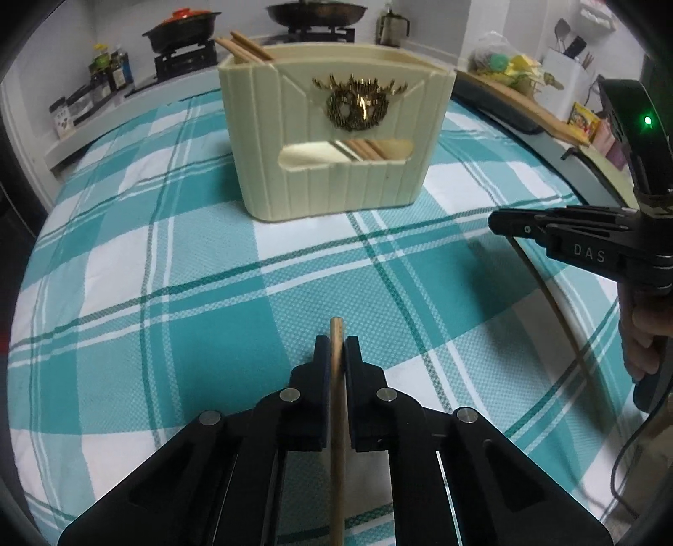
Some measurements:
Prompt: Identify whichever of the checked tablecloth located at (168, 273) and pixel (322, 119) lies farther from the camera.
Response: the checked tablecloth located at (168, 273)

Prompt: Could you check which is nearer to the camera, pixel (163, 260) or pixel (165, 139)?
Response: pixel (163, 260)

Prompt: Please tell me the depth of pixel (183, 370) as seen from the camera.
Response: 131mm

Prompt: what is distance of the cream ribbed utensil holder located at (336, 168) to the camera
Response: 169mm

